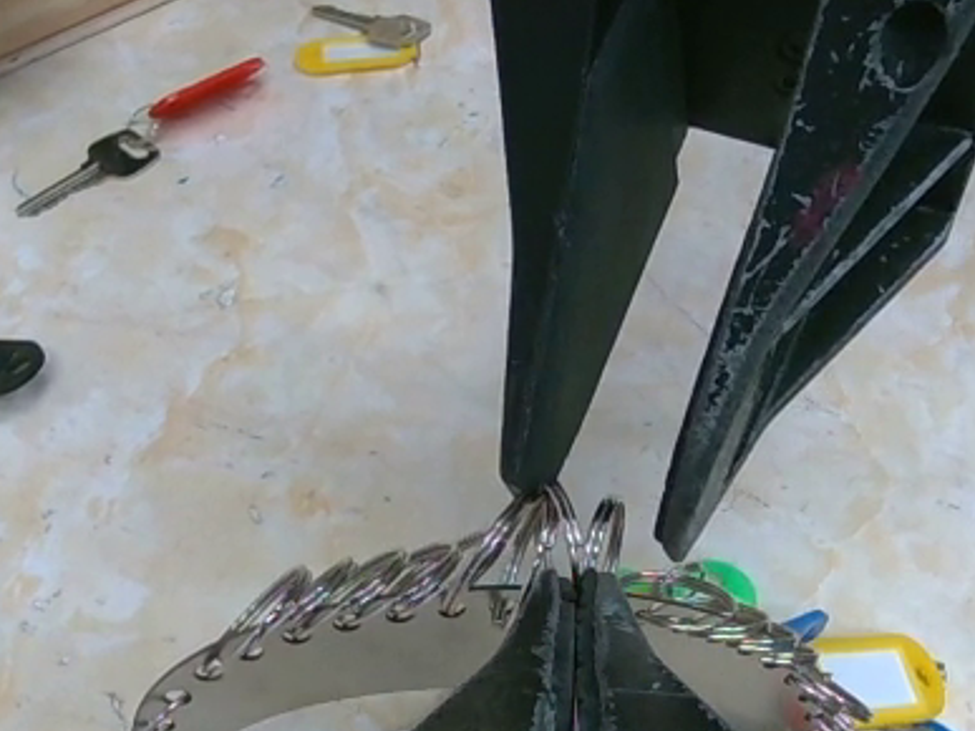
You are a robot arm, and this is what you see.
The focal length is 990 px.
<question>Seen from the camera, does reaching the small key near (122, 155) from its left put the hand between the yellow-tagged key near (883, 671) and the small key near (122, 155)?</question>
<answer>no</answer>
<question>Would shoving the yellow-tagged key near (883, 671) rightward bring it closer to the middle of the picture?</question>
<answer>no</answer>
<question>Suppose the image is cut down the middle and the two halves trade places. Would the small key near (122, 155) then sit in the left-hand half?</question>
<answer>no</answer>
